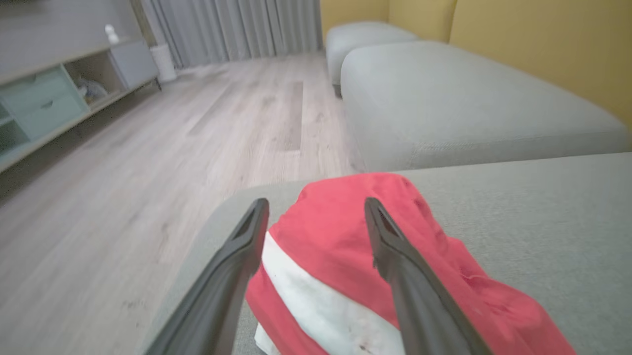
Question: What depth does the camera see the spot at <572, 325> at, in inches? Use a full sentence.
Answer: The spot at <572, 325> sits 7.4 inches from the camera.

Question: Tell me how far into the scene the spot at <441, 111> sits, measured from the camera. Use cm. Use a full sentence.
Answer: The spot at <441, 111> appears at a camera distance of 57.7 centimetres.

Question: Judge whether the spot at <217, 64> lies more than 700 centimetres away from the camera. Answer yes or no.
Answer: no

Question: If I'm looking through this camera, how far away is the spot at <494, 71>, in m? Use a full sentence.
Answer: From the viewpoint of this photo, the spot at <494, 71> is 0.763 metres away.

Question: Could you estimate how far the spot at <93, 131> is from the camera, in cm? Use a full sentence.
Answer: In camera coordinates, the spot at <93, 131> has a depth of 175.0 centimetres.

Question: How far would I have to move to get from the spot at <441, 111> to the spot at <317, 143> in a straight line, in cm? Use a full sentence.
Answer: Measured point to point, the spot at <441, 111> and the spot at <317, 143> are 72.1 centimetres apart.

